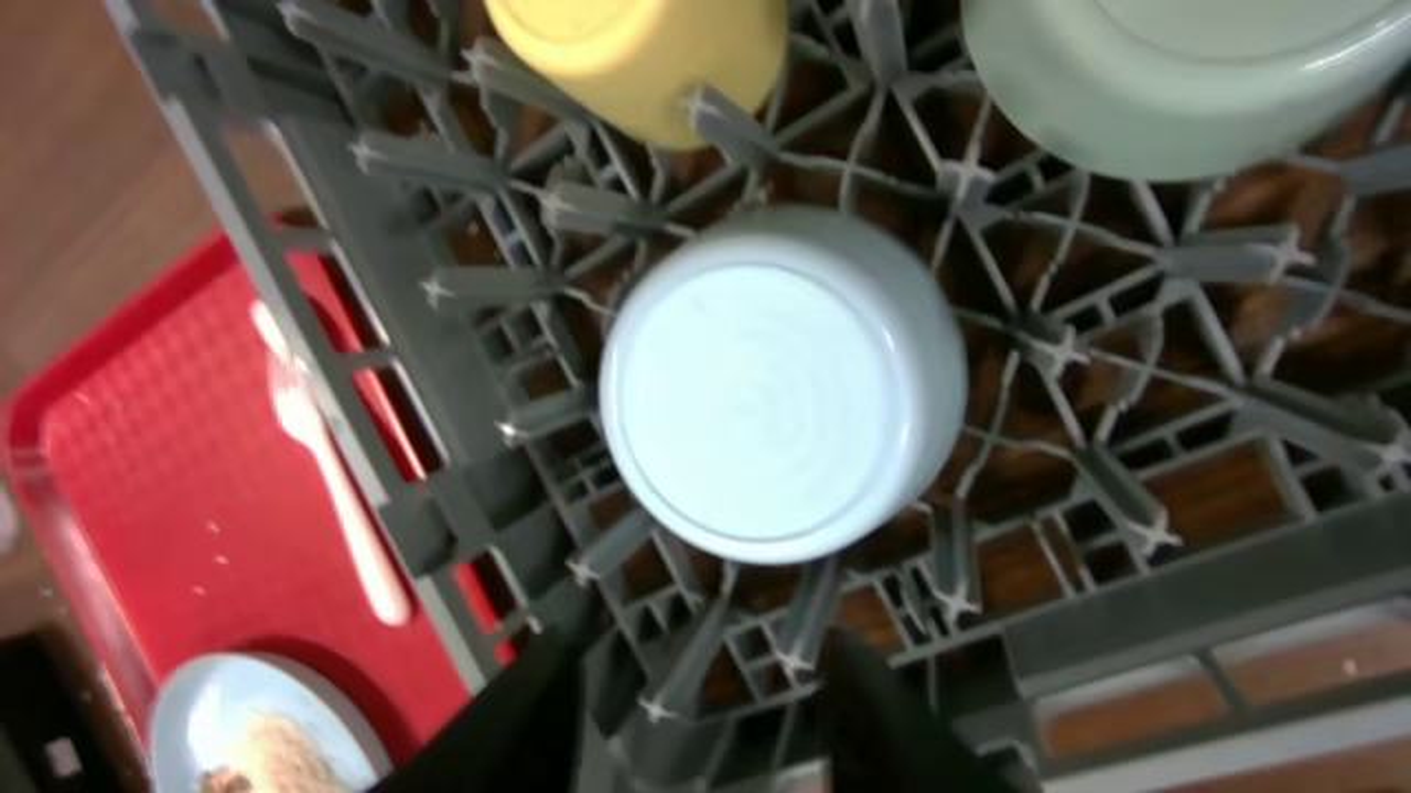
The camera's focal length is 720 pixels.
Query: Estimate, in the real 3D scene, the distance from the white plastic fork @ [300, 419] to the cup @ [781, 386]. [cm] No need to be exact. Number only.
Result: 28
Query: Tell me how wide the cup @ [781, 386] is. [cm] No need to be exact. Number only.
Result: 11
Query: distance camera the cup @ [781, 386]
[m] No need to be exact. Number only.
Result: 0.20
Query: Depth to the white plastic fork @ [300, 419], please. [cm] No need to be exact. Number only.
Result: 37
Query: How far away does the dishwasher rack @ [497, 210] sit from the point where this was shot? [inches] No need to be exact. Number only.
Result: 12
